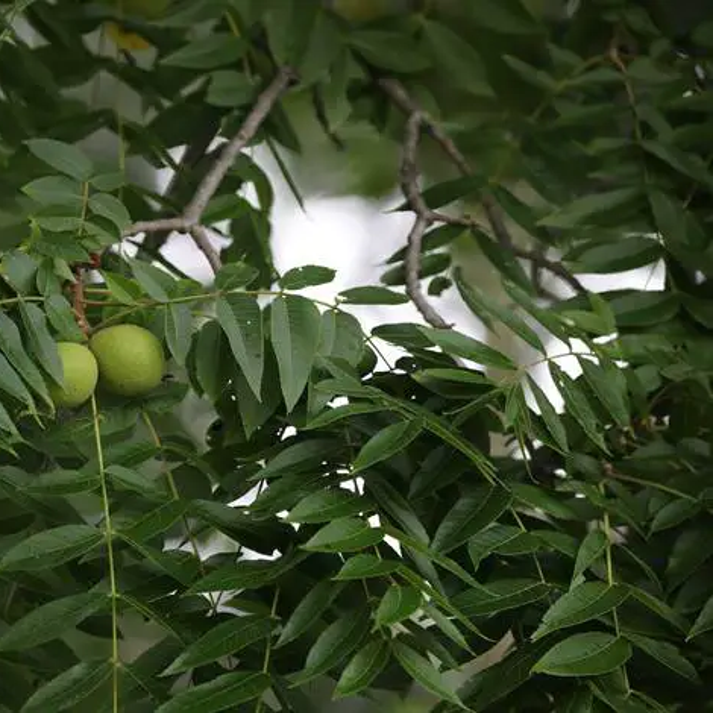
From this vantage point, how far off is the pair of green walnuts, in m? 1.43
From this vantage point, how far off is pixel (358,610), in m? 1.38
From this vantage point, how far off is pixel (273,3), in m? 1.85
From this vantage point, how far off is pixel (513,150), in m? 1.91
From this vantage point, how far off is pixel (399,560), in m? 1.37
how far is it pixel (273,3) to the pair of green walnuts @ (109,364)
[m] 0.54
